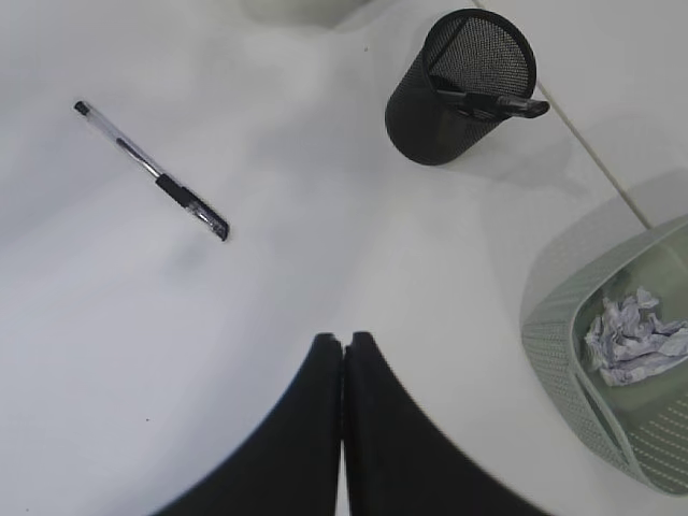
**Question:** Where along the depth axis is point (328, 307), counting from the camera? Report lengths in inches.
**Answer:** Around 16.5 inches

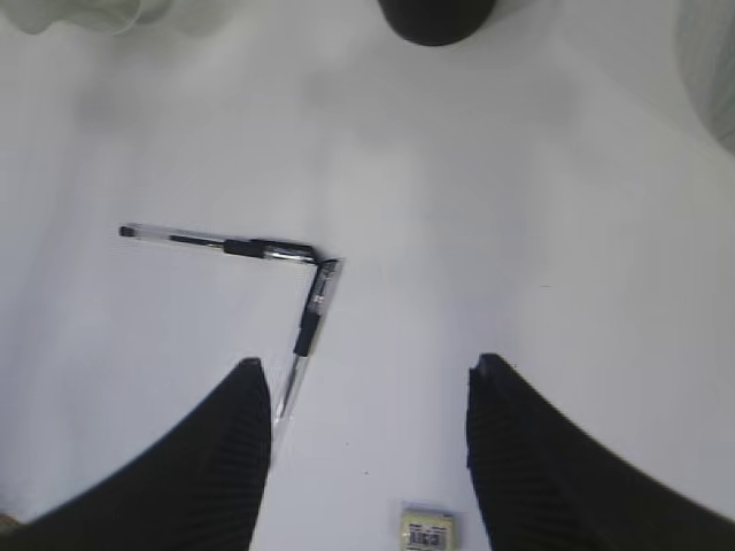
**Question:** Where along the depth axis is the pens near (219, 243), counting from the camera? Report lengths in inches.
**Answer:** Around 15.8 inches

